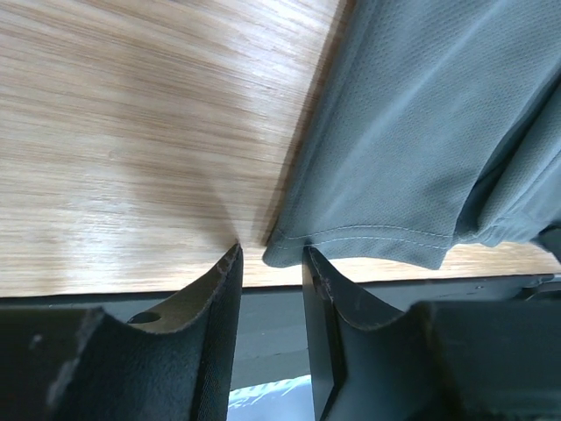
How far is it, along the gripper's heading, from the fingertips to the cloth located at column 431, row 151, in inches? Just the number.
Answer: 1.1
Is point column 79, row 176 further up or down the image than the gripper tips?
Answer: up
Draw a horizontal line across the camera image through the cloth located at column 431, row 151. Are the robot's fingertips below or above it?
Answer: below
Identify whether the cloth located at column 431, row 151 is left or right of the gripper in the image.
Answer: right
